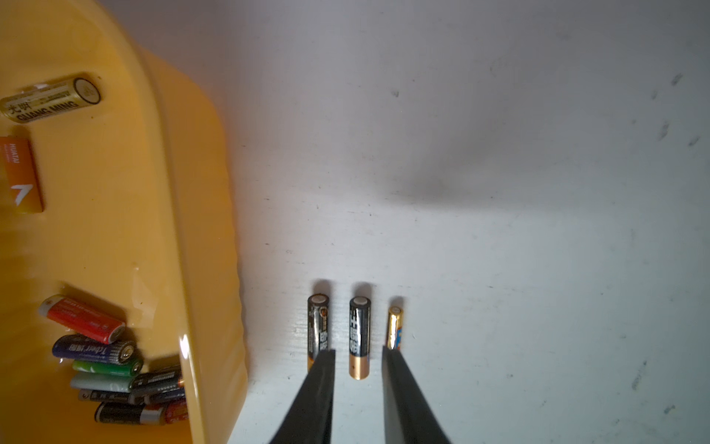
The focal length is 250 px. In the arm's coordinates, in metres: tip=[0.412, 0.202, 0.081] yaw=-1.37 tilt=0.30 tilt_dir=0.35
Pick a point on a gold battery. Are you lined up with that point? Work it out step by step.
Gold battery: at (72, 93)
Going straight down, the gripper lands at: (360, 287)
Error right in the picture ≈ -0.156 m
Error up in the picture ≈ 0.107 m
Picture right, in the arm's axes = (cos(yaw), sin(yaw)) = (cos(-1.37), sin(-1.37)) = (0.199, -0.980)
Picture up, in the arm's axes = (-sin(yaw), cos(yaw)) = (0.980, 0.199)
Move = error right * picture right + error up * picture up = -0.156 * (0.199, -0.980) + 0.107 * (0.980, 0.199) = (0.074, 0.174) m
New position = tip + move = (0.412, 0.202) + (0.074, 0.174) = (0.486, 0.376) m
Length of the move = sqrt(0.074^2 + 0.174^2) = 0.189 m
Lined up (within 0.02 m)? 0.189 >= 0.02, so no
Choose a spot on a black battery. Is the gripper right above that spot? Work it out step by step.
Black battery: at (319, 301)
Going straight down, the gripper lands at: (360, 287)
Error right in the picture ≈ -0.026 m
Error up in the picture ≈ -0.006 m
Picture right, in the arm's axes = (cos(yaw), sin(yaw)) = (cos(-1.37), sin(-1.37)) = (0.199, -0.980)
Picture up, in the arm's axes = (-sin(yaw), cos(yaw)) = (0.980, 0.199)
Move = error right * picture right + error up * picture up = -0.026 * (0.199, -0.980) + (-0.006) * (0.980, 0.199) = (-0.011, 0.024) m
New position = tip + move = (0.412, 0.202) + (-0.011, 0.024) = (0.401, 0.226) m
Length of the move = sqrt((-0.011)^2 + 0.024^2) = 0.026 m
Lined up (within 0.02 m)? 0.026 >= 0.02, so no
